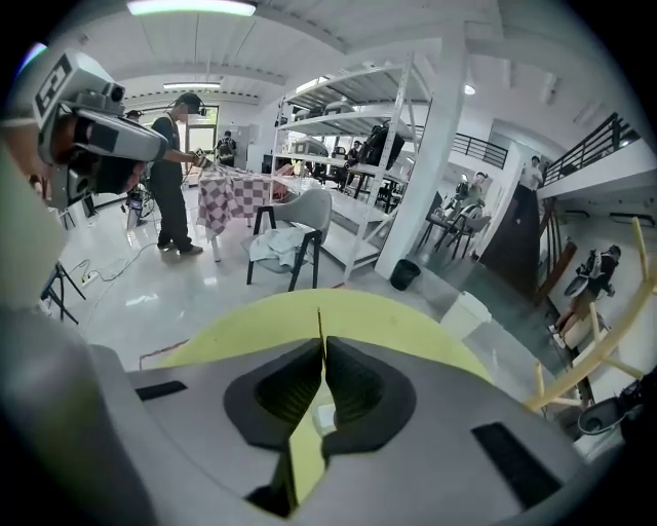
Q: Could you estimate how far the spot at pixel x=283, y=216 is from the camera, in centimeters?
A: 111.4 centimeters.
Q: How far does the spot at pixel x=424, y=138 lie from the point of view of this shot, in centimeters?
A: 101.5 centimeters.
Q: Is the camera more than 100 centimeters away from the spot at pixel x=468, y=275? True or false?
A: True.
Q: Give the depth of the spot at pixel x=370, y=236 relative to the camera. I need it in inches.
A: 56.6 inches.
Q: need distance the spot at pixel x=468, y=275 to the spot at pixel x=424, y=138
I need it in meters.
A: 1.698 meters.
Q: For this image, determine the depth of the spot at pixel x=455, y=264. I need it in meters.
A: 1.769 meters.
